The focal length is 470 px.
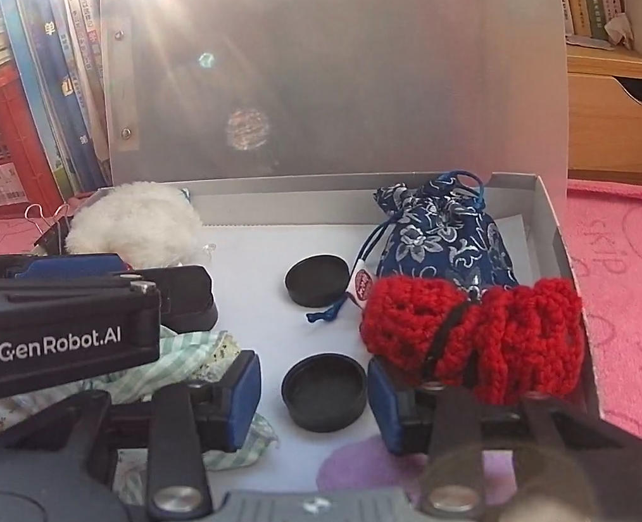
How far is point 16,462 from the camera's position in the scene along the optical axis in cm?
5.8

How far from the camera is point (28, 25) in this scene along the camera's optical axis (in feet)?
0.97

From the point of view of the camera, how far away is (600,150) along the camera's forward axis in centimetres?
27.5

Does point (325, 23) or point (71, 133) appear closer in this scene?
point (325, 23)

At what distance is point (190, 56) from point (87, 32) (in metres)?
0.10

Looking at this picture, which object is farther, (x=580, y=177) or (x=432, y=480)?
(x=580, y=177)

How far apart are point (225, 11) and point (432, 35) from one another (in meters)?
0.14

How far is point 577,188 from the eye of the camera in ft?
0.91

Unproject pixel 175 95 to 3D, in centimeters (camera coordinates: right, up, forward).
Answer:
(-10.2, 11.6, 30.5)

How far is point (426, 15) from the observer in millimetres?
248

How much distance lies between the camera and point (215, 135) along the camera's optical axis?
311 millimetres

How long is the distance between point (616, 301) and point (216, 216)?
24.4 cm

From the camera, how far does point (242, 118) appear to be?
0.30 meters

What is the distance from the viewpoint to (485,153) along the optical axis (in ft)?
0.87

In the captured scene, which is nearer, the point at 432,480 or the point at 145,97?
the point at 432,480

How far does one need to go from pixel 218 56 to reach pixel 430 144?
15.3 cm

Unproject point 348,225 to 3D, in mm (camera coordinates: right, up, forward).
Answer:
(16, 21, 282)
